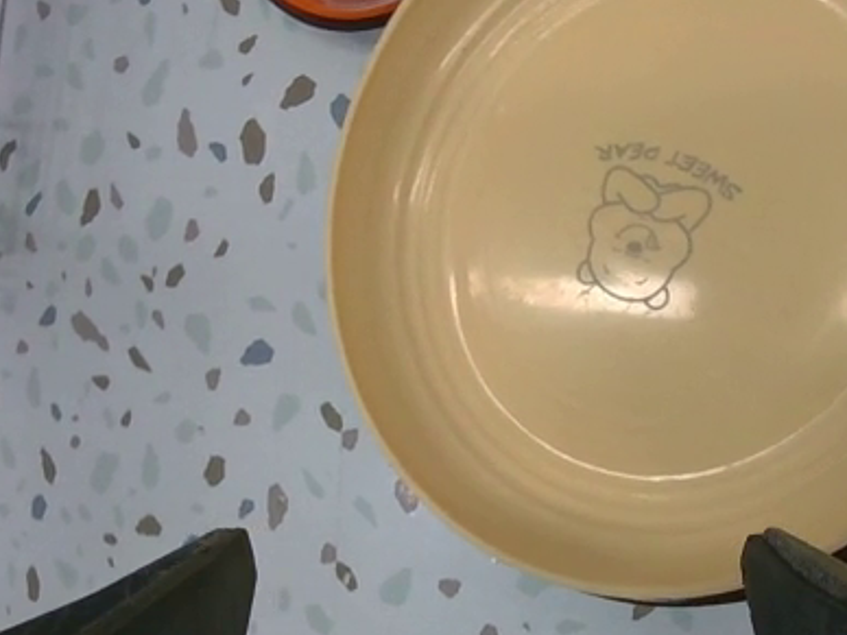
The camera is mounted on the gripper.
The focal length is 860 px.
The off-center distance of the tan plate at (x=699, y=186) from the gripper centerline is 53 mm right.
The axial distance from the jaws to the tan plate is 115 mm.
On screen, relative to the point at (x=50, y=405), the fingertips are lower.
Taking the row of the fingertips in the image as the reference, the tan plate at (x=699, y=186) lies above it.
